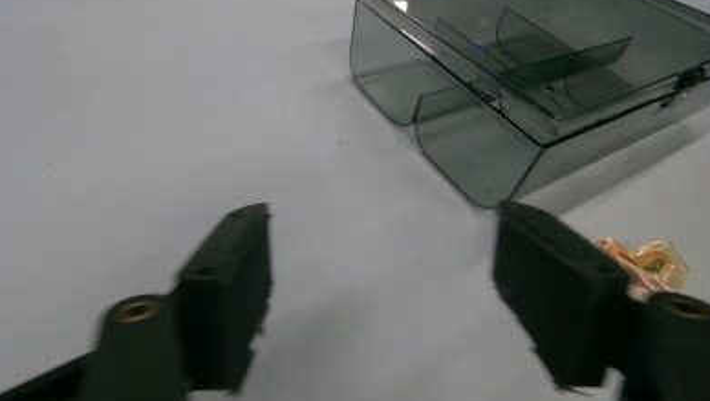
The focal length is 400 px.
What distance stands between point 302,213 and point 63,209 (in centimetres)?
9.1

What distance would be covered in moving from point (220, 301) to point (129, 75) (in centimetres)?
19.0

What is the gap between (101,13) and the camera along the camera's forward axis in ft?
0.792

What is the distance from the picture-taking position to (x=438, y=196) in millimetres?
181

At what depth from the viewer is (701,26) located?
232 millimetres

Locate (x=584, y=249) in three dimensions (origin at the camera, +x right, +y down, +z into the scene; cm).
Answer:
(4.4, 0.9, 7.6)

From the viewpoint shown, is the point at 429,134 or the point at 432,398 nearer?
the point at 432,398

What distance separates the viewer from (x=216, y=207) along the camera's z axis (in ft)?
0.519

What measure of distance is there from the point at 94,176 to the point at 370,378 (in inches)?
5.30

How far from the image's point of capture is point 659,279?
0.511 feet

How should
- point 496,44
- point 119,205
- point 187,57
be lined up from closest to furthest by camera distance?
point 119,205
point 187,57
point 496,44

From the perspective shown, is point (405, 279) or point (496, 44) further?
point (496, 44)

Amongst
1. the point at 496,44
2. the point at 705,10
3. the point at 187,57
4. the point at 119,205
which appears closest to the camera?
the point at 119,205

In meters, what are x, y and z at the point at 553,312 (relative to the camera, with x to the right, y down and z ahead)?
(0.038, 0.022, 0.077)

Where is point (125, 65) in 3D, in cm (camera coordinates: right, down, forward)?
(-12.4, -7.3, 21.1)

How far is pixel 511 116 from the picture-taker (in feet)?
0.508

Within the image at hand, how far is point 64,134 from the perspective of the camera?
17.2 cm

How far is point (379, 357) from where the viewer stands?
0.422 ft

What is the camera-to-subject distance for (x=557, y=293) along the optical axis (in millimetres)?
76

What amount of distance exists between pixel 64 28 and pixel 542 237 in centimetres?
27.3

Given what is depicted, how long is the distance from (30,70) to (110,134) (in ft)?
0.227

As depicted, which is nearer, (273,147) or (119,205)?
(119,205)
